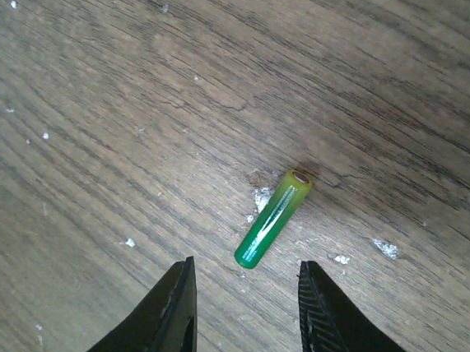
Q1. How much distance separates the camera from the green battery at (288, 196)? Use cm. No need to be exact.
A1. The camera is 11 cm from the green battery at (288, 196).

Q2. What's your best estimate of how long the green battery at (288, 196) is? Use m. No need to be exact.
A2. Somewhere around 0.04 m.

